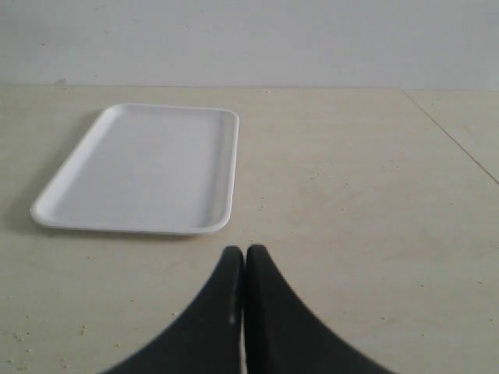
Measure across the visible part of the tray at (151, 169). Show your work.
True span ≈ 19.7 cm
Edges: (63, 163), (234, 174)
Apparent span = sqrt((234 - 63)^2 + (174 - 163)^2) = 171 px
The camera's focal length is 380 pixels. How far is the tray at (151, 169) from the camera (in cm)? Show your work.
Depth = focal length * true span / apparent span = 380 * 19.7 / 171 = 43.8 cm
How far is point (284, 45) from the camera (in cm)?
62.5
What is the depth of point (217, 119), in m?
0.570
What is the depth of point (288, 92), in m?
0.662
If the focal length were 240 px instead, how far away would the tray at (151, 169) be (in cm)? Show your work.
Depth = focal length * true span / apparent span = 240 * 19.7 / 171 = 27.6 cm
